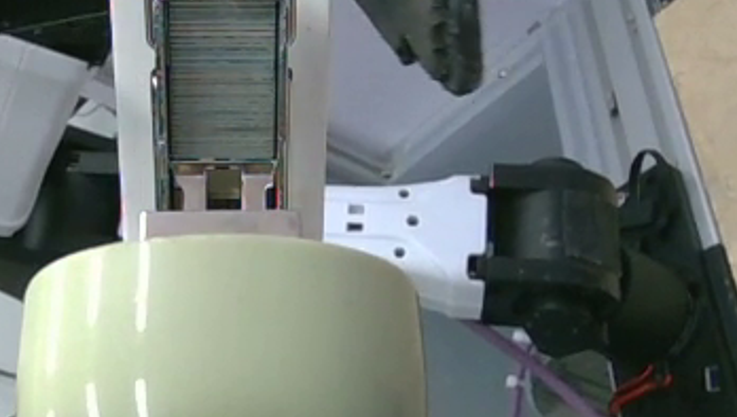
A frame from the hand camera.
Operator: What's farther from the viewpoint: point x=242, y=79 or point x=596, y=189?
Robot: point x=596, y=189
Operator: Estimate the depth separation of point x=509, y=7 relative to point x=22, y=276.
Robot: approx. 288 mm
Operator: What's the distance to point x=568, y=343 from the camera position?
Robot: approx. 499 mm
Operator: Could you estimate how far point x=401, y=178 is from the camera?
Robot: approx. 857 mm
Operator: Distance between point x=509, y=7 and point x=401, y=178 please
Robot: approx. 185 mm
